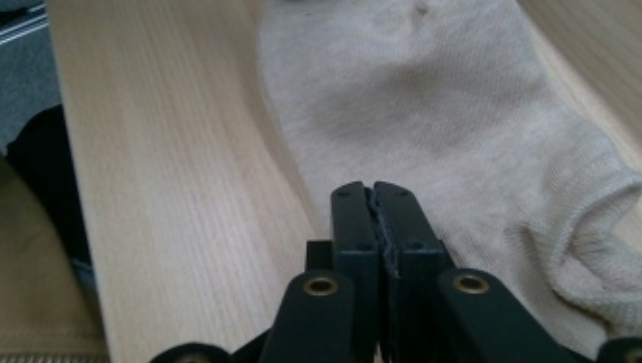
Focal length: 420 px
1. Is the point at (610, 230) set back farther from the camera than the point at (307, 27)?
No
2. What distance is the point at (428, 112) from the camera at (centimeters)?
12.4
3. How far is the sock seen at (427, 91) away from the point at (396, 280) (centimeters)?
7.6
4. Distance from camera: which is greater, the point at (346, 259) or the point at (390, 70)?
point at (390, 70)
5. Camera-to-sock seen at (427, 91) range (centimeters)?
12.4
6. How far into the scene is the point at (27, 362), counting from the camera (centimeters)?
14.4
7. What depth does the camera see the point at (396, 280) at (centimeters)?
6.5
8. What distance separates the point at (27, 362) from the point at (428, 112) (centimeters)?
15.6
